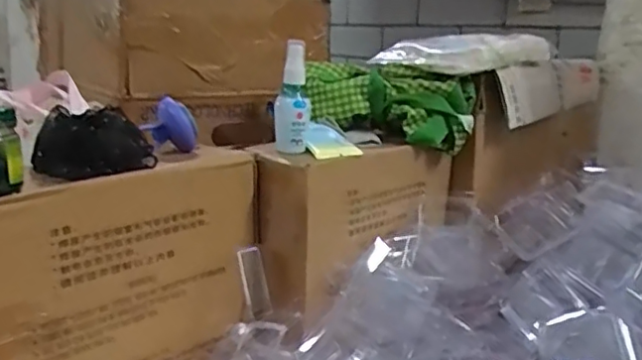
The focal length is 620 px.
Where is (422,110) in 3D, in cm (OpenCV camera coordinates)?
(12.5, -8.6, 76.0)

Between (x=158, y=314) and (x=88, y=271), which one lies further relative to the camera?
(x=158, y=314)

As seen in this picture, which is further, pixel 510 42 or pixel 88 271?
pixel 510 42

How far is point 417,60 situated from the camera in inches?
30.72

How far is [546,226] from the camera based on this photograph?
2.563ft

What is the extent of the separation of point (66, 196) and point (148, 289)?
4.92 inches

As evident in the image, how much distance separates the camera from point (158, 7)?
0.803 metres

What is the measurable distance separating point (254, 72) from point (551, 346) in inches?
21.33

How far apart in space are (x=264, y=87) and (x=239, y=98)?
7.7 centimetres

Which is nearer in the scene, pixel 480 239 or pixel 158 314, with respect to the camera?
pixel 158 314

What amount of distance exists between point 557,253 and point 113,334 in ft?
1.583

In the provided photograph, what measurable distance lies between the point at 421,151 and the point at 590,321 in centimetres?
27.9

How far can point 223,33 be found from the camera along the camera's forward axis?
2.869 ft

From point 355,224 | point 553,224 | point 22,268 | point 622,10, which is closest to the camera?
point 22,268

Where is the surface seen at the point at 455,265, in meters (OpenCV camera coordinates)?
(0.157, 0.100, 0.720)

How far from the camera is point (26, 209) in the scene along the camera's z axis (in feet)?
1.620

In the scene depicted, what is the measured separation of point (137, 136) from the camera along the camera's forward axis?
1.910ft

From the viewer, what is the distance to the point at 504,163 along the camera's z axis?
2.784ft

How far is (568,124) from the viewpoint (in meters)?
0.982

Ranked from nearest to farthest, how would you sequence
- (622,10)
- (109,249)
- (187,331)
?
(109,249) < (187,331) < (622,10)

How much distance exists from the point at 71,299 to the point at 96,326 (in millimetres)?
40

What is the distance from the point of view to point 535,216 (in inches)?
30.60

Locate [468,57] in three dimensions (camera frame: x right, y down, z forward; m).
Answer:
(0.179, -0.149, 0.746)
